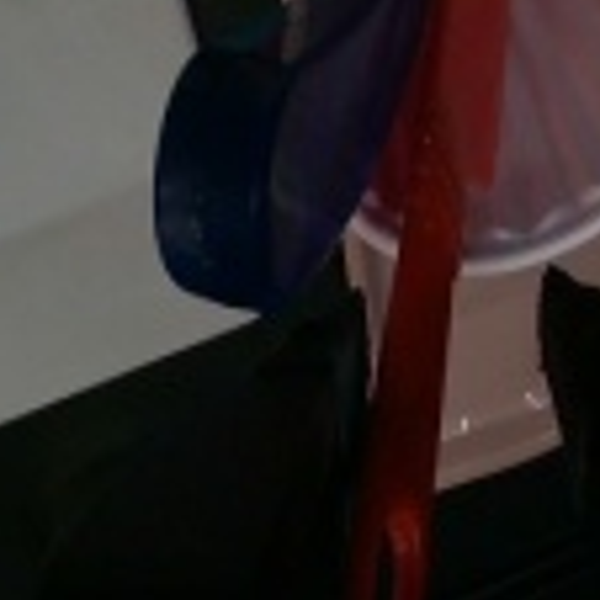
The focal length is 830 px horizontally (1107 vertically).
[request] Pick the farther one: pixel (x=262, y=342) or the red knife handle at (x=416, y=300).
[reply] Pixel (x=262, y=342)
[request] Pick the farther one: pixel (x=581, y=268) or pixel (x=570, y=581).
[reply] Pixel (x=570, y=581)
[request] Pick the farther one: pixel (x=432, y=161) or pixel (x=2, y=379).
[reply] Pixel (x=2, y=379)
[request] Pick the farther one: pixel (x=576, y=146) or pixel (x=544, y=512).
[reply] Pixel (x=544, y=512)
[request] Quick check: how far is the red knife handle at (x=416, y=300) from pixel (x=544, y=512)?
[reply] 36.5 cm
